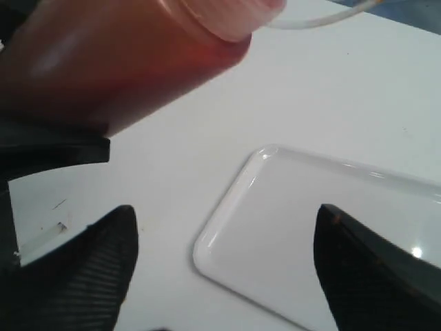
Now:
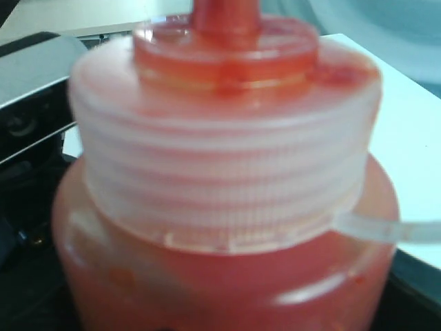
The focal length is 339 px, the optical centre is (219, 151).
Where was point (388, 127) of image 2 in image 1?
[314, 46]
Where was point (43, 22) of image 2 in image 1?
out of view
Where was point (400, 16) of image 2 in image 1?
out of view
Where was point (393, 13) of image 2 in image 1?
out of view
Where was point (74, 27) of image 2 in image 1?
out of view
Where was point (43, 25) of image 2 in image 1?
out of view
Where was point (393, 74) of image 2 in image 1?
out of view
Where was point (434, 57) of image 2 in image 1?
out of view
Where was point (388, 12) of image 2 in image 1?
out of view
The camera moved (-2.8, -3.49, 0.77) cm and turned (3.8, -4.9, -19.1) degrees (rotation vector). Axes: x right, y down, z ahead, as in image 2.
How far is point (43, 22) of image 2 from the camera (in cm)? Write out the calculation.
In image 1: out of view, so can't triangulate
Depth ≈ 117.5 cm
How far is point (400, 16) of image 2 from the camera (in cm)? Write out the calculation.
In image 1: out of view, so can't triangulate
Depth ≈ 122.3 cm
